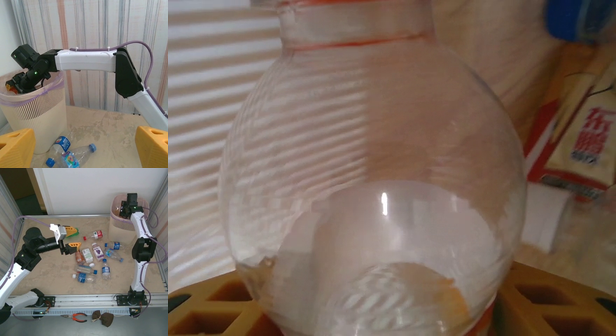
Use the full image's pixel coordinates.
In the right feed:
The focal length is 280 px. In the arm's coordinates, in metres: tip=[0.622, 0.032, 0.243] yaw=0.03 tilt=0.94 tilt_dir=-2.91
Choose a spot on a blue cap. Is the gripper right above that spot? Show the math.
Blue cap: pixel (575, 16)
Where the gripper would land: (553, 162)
Gap right in the image ≈ -0.017 m (as if seen from straight overhead; perspective puts the point's pixel right of the landing spot)
Gap up in the image ≈ 0.065 m
Image right, in the arm's axes = (cos(yaw), sin(yaw)) = (cos(0.03), sin(0.03)) = (1.000, 0.030)
Image up, in the arm's axes = (-sin(yaw), cos(yaw)) = (-0.030, 1.000)
Move = gap right × image right + gap up × image up = -0.017 × (1.000, 0.030) + 0.065 × (-0.030, 1.000) = (-0.019, 0.064) m
New position = tip + move = (0.622, 0.032) + (-0.019, 0.064) = (0.603, 0.096) m
Length of the move = √((-0.019)² + 0.064²) = 0.067 m
Lined up (within 0.02 m)? 0.067 ≥ 0.02, so no
